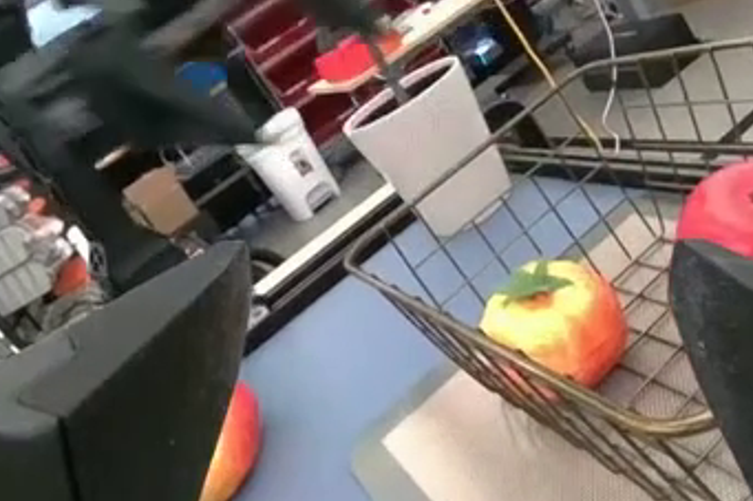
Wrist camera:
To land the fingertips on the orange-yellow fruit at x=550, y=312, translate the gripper 7.3 cm to the right, 15.6 cm down and 22.1 cm forward.
